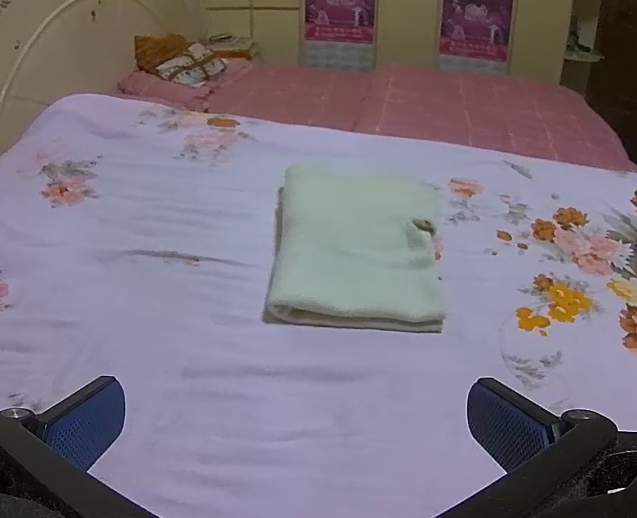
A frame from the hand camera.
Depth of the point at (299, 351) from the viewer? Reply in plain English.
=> The distance from the camera to the point at (299, 351) is 47.9 cm.
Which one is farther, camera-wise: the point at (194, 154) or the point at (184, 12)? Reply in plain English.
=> Of the point at (194, 154) and the point at (184, 12), the more remote from the camera is the point at (184, 12).
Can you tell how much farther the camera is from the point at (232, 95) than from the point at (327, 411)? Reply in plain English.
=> Along the optical axis, the point at (232, 95) lies beyond the point at (327, 411) by 157.0 cm.
